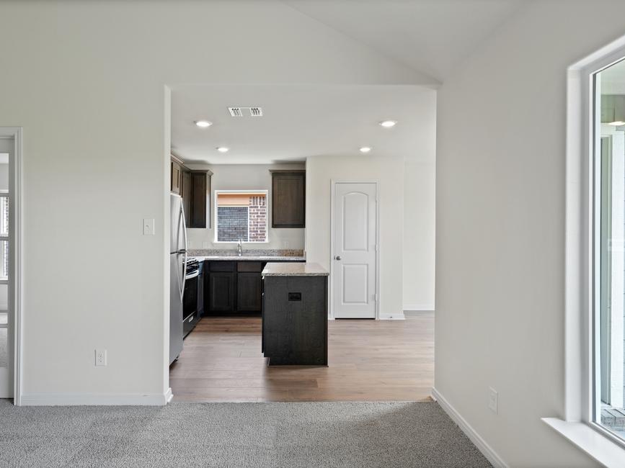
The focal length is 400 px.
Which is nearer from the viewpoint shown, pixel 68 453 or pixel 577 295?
pixel 577 295

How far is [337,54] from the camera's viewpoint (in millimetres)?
2883

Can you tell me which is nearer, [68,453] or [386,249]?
[68,453]

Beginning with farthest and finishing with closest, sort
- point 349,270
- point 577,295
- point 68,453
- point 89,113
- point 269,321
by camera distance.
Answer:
point 349,270
point 269,321
point 89,113
point 68,453
point 577,295

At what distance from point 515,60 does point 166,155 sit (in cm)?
230

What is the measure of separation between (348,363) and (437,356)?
3.61ft

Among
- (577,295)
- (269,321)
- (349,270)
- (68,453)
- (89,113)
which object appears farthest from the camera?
(349,270)

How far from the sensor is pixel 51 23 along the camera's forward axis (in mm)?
2835

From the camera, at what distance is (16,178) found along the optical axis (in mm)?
2828

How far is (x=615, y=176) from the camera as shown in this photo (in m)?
1.58

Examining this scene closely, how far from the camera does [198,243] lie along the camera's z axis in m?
6.68

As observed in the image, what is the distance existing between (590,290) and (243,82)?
2.45 m

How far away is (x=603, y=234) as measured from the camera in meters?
1.63

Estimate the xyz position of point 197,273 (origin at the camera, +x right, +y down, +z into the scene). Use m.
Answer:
(-1.54, 0.54, 5.33)

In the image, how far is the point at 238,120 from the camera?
3.90 m

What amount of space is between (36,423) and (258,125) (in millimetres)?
3081

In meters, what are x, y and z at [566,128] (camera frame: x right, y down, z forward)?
(1.05, -0.44, 1.67)

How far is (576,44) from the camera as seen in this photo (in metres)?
1.60

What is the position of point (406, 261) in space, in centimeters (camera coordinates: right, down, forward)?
(154, 44, 650)

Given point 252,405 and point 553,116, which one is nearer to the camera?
point 553,116

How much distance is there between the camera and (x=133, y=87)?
286 cm

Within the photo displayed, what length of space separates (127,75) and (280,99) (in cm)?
115

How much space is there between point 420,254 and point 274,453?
4.76m
